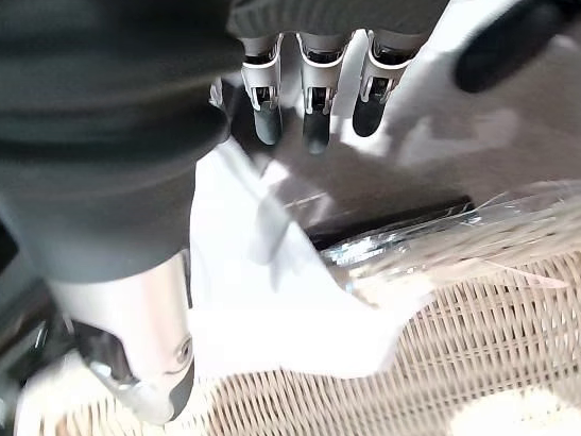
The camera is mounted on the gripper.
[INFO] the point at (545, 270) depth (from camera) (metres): 0.212
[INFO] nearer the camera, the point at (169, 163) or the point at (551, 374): point at (169, 163)
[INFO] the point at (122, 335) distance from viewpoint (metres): 0.076
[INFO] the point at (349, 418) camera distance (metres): 0.227
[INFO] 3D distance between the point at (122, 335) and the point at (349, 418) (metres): 0.202
